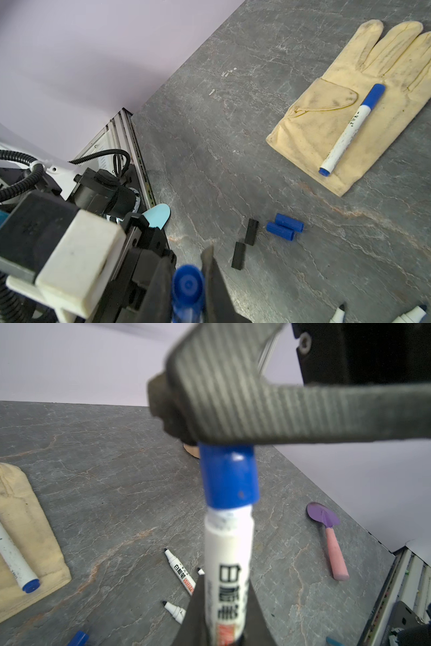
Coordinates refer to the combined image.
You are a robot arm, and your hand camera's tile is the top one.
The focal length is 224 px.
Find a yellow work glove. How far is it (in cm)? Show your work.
Location: (401, 65)
Edge pixels: (302, 171), (423, 30)
Span in pixels = sqrt((423 - 302)^2 + (171 - 30)^2) = 186 px
True span ≈ 25.0 cm
Depth = focal length * true span / span in pixels = 224 * 25.0 / 186 = 30.1 cm
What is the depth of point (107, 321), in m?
0.133
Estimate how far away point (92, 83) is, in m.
0.625
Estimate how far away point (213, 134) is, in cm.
45.8
